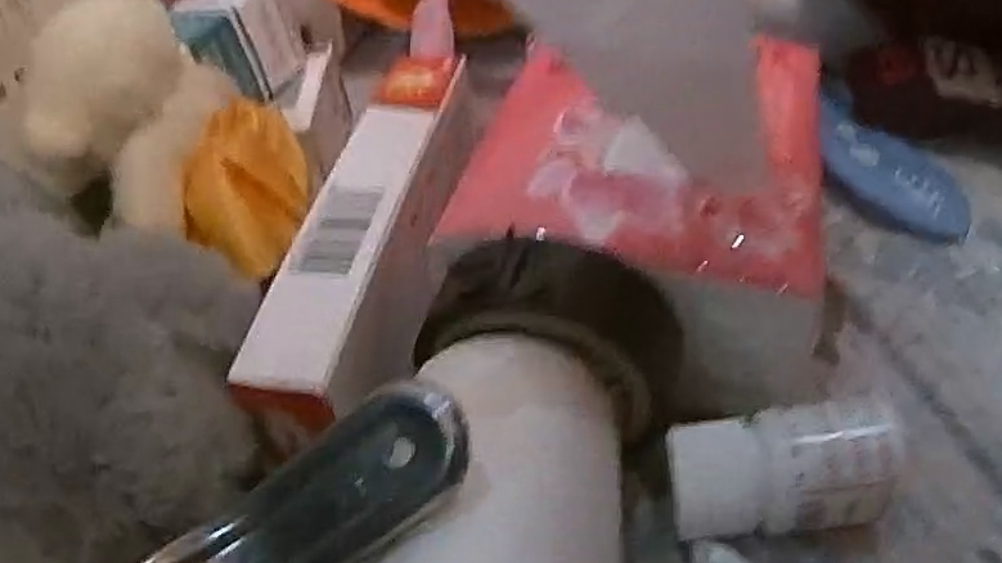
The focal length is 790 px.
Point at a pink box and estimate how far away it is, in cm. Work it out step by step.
Position in the image: (589, 176)
Endpoints: (434, 234), (819, 224)
Apparent size = √((819 − 434)² + (234 − 224)²) = 385 px
Actual size ≈ 8.3 cm
Depth = focal length × actual size / apparent size = 790 × 8.3 / 385 = 17.0 cm
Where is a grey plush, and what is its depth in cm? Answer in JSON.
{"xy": [25, 373], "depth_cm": 12.1}
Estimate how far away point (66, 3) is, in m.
0.19
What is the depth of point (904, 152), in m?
0.25
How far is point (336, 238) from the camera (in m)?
0.18
